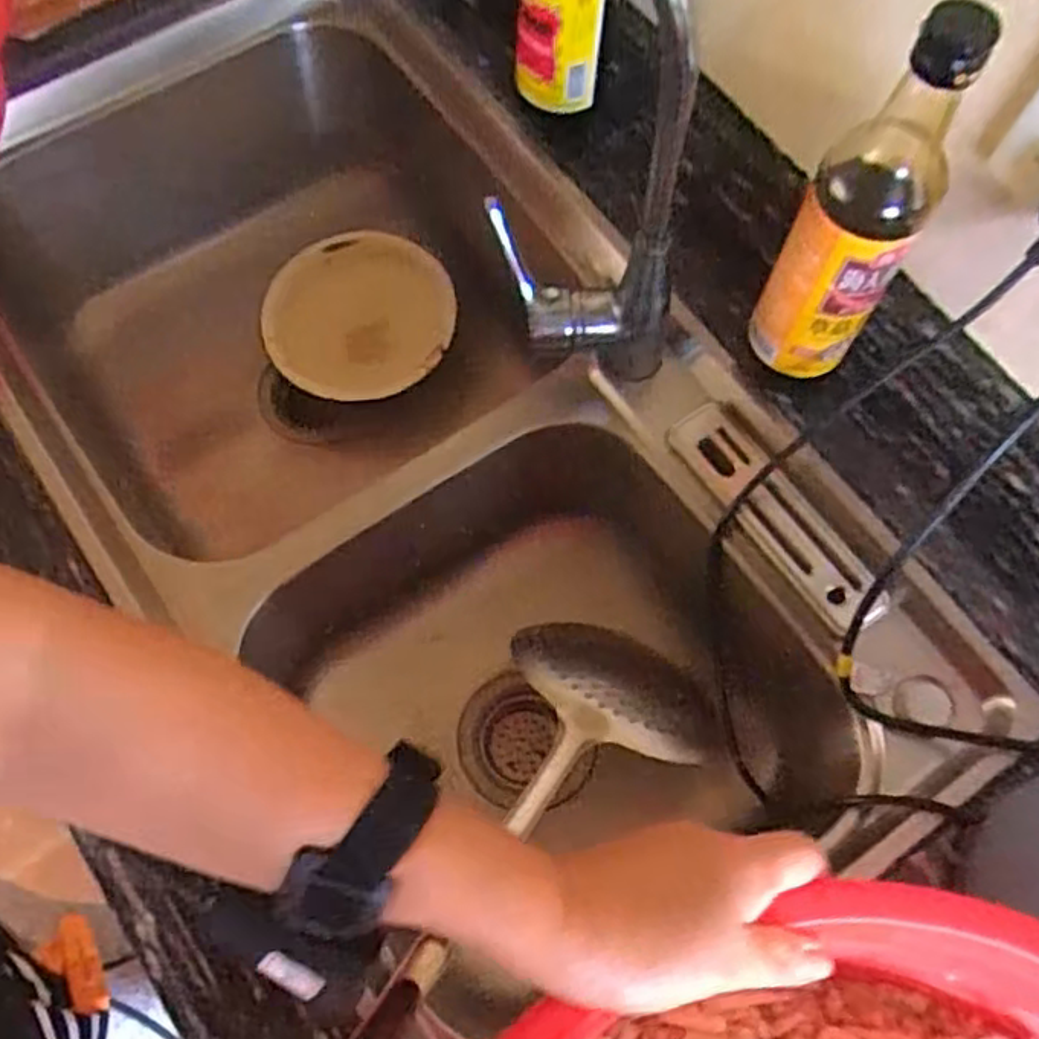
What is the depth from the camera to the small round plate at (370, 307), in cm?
81.5
